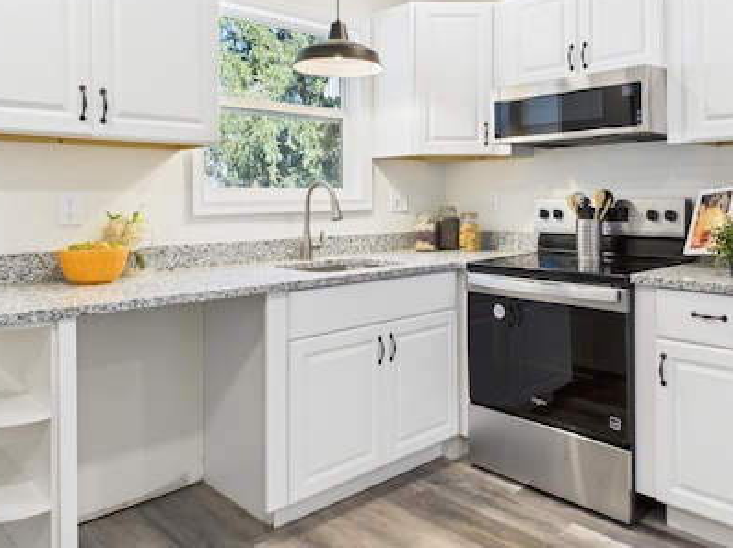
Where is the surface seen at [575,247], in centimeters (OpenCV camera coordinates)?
(103, -13, 312)

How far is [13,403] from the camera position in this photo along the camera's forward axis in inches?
75.7

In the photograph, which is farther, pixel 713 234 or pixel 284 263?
pixel 284 263

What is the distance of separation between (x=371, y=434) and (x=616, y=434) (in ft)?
3.02

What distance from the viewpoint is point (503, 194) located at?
11.3ft

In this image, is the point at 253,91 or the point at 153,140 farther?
the point at 253,91

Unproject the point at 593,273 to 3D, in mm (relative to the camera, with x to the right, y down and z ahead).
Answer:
(846, -5, 2365)

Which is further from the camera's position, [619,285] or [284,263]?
[284,263]

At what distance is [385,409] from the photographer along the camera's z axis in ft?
8.73

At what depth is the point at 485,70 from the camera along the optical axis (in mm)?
3135

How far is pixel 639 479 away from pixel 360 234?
170 cm

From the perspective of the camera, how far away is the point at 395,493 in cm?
269

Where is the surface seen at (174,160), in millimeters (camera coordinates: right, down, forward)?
(-776, -466, 2674)

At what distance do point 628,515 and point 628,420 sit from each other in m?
0.34

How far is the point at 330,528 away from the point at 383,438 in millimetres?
392

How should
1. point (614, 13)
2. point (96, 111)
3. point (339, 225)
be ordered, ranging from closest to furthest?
point (96, 111) < point (614, 13) < point (339, 225)

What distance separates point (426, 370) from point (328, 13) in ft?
5.82

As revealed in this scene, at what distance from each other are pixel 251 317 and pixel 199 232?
22.9 inches

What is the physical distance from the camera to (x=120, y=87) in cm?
220

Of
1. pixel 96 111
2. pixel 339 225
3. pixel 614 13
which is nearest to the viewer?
pixel 96 111

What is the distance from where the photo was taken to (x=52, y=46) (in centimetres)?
206

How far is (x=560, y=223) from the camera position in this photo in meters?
3.17

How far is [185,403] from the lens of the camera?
2792 millimetres
